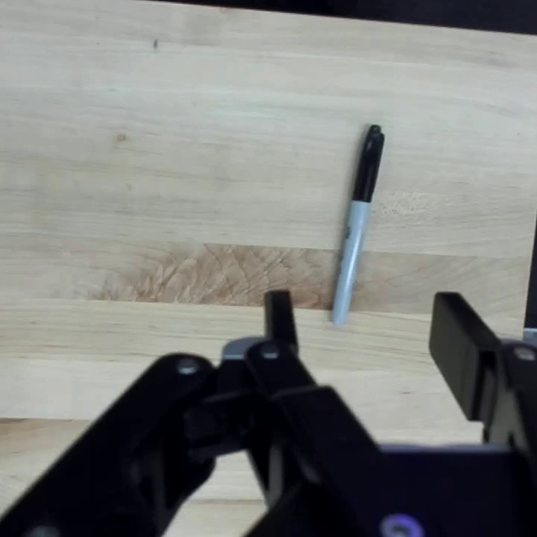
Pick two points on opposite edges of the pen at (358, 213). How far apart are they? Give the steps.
Real size ≈ 13.6 cm
Edges: (335, 323), (377, 125)
Apparent size = √((377 − 335)² + (323 − 125)²) = 202 px
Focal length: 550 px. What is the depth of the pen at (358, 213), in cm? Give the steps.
Depth = focal length × real size / apparent size = 550 × 13.6 / 202 = 37.0 cm
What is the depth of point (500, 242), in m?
0.38
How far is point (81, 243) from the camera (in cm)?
36.2
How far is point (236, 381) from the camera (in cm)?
12.1
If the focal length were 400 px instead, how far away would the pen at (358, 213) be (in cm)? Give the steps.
Depth = focal length × real size / apparent size = 400 × 13.6 / 202 = 26.9 cm
